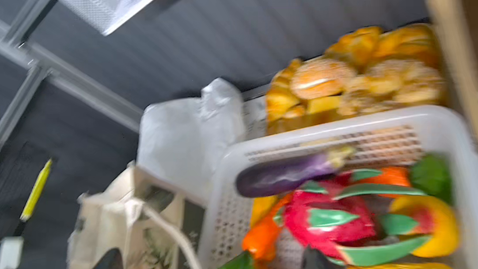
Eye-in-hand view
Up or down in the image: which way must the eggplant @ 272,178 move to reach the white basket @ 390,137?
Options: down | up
up
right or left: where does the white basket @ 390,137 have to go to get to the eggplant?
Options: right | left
left
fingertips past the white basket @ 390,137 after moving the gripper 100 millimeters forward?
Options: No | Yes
No
